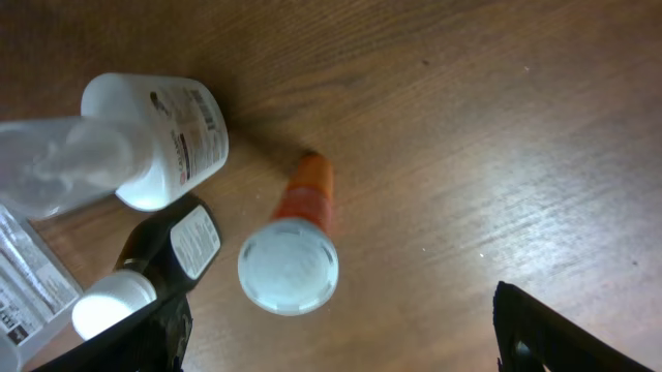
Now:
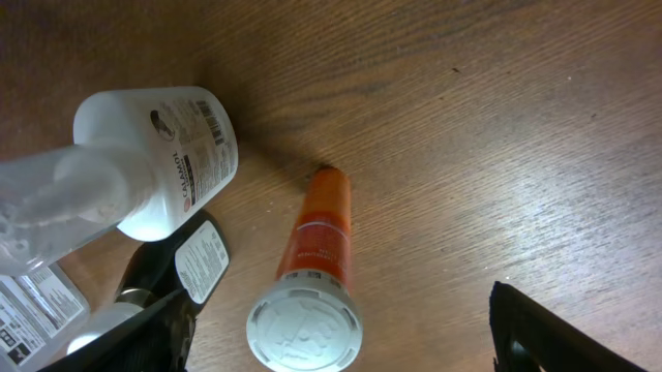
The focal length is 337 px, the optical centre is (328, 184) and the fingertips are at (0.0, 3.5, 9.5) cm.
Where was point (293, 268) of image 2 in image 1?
[278, 217]
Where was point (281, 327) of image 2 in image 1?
[269, 263]
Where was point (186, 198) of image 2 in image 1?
[182, 173]
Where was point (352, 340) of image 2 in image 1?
[329, 273]
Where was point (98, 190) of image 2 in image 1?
[107, 154]
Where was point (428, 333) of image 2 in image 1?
[410, 311]
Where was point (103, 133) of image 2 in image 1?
[109, 109]
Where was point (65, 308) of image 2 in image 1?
[61, 295]
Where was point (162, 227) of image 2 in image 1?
[160, 197]
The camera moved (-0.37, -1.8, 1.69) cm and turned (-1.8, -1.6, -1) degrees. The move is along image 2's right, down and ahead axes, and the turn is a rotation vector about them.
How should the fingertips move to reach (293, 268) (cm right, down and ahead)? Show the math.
Match in image 1: (278, 217)
Lens distortion: small
Without the rotation = (278, 217) rotated by (1.8, 1.6, 1) degrees = (287, 205)
Parallax in y = 205 − 268 = -63 px
Pixels from centre = 205 − 184 = 21 px
Depth = (focal length × move down − pixels from centre × move ahead) / parallax = (337 × (-1.8) − 21 × 1.69) / (-63) = (-606.6 − 35.49) / (-63) = -642.09 / (-63) = 10.2 cm
Right of the camera = (x − centre x) × depth / focal length = (293 − 328) × 10.2 / 337 = -1.1 cm
Down from the camera = (y − centre y) × depth / focal length = (268 − 184) × 10.2 / 337 = 2.5 cm
Offset = (right, down, depth) − fingertips = (-1.1, 2.5, 10.2) − (0.0, 3.5, 9.5) = (-1.1, -1.0, 0.7) cm
Between the fingers? maybe
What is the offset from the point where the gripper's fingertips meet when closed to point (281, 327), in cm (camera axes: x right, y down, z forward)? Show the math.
Match in image 1: (269, 263)
Lens distortion: small
Without the rotation = (269, 263) rotated by (1.8, 1.6, 1) degrees = (278, 251)
Parallax in y = 251 − 327 = -76 px
Pixels from centre = 251 − 184 = 67 px
Depth = (focal length × move down − pixels from centre × move ahead) / parallax = (337 × (-1.8) − 67 × 1.69) / (-76) = (-606.6 − 113.23) / (-76) = -719.83 / (-76) = 9.5 cm
Right of the camera = (x − centre x) × depth / focal length = (281 − 328) × 9.5 / 337 = -1.3 cm
Down from the camera = (y − centre y) × depth / focal length = (327 − 184) × 9.5 / 337 = 4.0 cm
Offset = (right, down, depth) − fingertips = (-1.3, 4.0, 9.5) − (0.0, 3.5, 9.5) = (-1.3, 0.5, 0.0) cm
Between the fingers? yes
